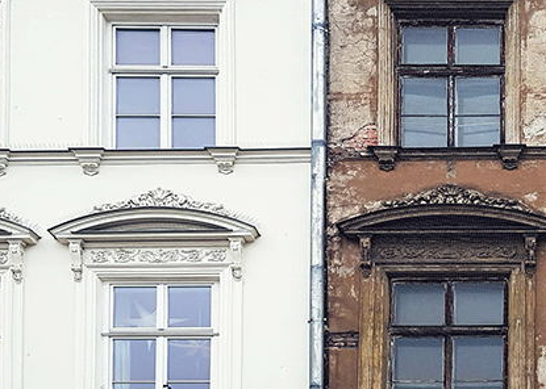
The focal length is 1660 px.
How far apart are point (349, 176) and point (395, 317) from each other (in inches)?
63.0

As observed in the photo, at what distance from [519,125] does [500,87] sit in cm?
51

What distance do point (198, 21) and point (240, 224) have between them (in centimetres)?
241

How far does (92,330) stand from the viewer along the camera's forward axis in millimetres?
17959

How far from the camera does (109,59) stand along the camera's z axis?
731 inches

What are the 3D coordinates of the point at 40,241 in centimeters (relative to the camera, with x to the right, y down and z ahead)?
(-253, 51, 1812)

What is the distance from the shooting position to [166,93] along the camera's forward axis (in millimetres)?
18479

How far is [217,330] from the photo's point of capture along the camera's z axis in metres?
17.9

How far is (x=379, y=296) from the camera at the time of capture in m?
17.8

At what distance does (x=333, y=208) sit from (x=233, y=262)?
1.23 m

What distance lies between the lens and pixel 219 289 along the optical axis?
18.0 meters

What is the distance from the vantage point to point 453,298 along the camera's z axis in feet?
58.6

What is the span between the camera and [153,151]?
18128 mm

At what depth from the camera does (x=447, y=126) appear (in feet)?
59.9

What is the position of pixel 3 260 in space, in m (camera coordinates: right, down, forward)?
(-2.92, 0.72, 18.09)

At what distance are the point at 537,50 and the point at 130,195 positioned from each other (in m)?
4.73

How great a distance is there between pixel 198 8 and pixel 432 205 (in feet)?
11.2

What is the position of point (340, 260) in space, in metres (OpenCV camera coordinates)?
(0.72, 0.72, 17.92)
